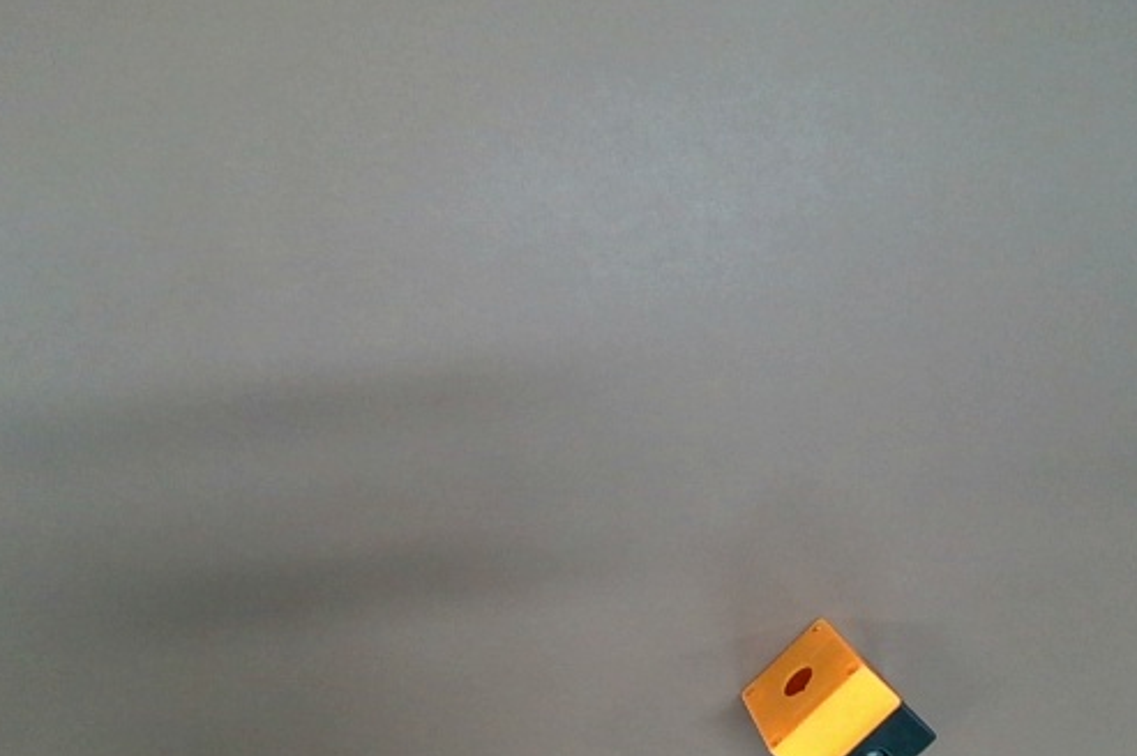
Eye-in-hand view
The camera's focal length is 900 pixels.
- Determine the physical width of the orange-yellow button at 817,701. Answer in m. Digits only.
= 0.070
